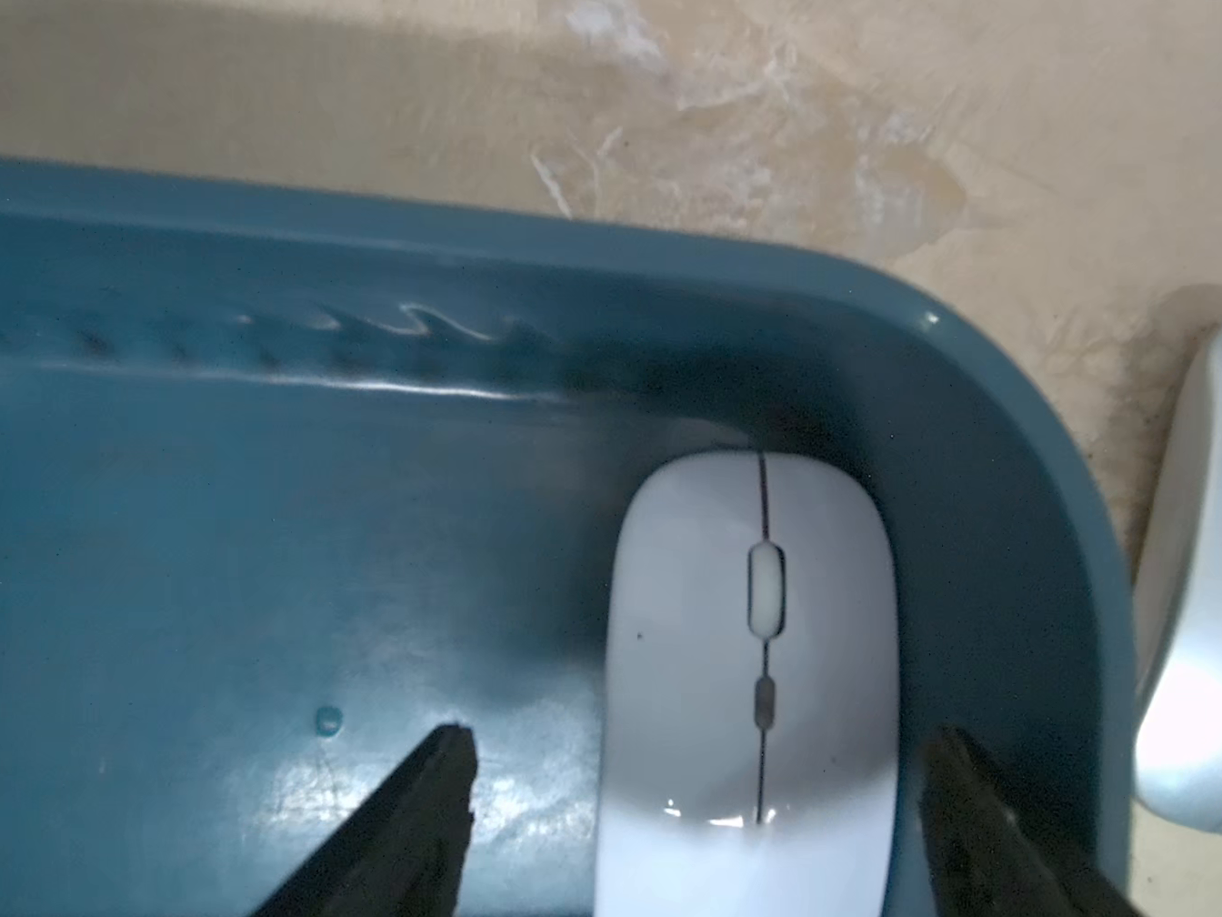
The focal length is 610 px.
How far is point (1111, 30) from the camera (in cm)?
15.0
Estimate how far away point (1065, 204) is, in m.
0.148
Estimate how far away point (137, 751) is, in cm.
12.2
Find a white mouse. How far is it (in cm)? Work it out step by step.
Location: (749, 744)
Edges: (606, 707), (897, 720)
Apparent span = √((897 - 606)² + (720 - 707)²) = 291 px
Real span ≈ 5.5 cm
Distance = focal length × real span / apparent span = 610 × 5.5 / 291 = 11.5 cm
